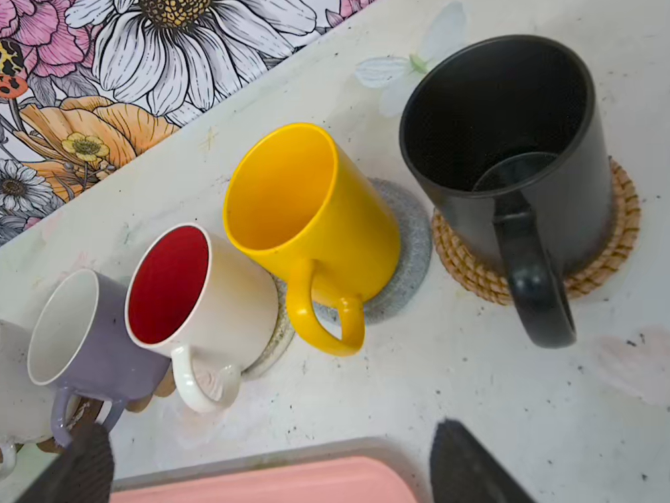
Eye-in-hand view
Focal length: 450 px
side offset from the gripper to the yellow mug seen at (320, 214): 2.8 centimetres right
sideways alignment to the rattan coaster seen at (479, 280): 12.7 centimetres right
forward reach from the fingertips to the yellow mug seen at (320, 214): 13.7 centimetres
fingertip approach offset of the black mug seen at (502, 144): 18.3 centimetres
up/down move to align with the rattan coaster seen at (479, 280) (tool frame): 7.5 centimetres down
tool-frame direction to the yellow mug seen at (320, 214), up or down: down
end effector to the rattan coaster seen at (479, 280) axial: 15.1 centimetres
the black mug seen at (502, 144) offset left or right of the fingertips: 14.0 centimetres right
